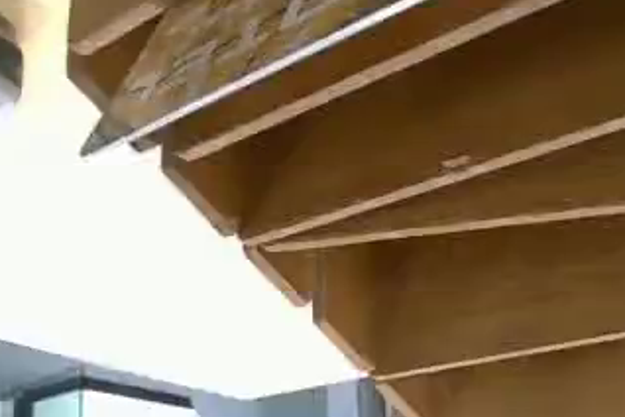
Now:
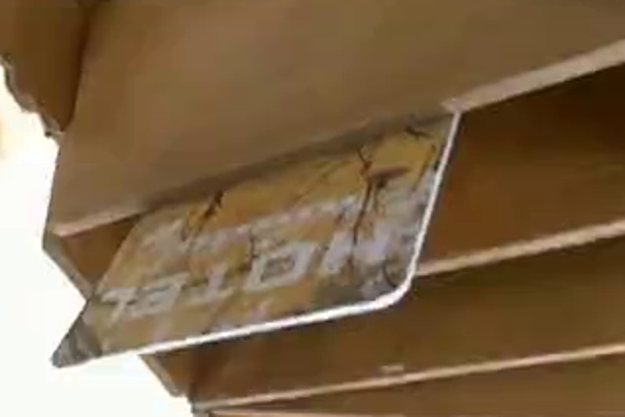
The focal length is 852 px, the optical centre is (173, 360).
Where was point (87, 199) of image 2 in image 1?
[107, 7]
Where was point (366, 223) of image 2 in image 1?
out of view
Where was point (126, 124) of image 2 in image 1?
out of view
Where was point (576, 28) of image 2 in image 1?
out of view
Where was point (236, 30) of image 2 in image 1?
out of view
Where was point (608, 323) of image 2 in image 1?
out of view
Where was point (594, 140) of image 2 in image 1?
out of view
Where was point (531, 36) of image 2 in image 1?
out of view
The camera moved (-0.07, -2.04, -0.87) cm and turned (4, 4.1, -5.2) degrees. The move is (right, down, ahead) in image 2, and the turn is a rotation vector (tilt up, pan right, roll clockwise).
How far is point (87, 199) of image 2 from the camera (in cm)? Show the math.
Same point in image 1: (107, 7)
Lens distortion: small
With the camera's turn undone = (107, 7) rotated by (-4, -4.1, 5.2) degrees = (77, 66)
Parallax in y = 66 - 199 = -133 px
Pixels from centre = 66 - 360 = -294 px
Depth = (focal length · move down - pixels from centre · move ahead) / parallax = (852 · (-2.04) - (-294) · (-0.87)) / (-133) = (-1738.08 - 255.78) / (-133) = -1993.86 / (-133) = 15.0 cm
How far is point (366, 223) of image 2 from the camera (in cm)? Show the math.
Same point in image 1: out of view, so can't triangulate
Depth ≈ 10.2 cm
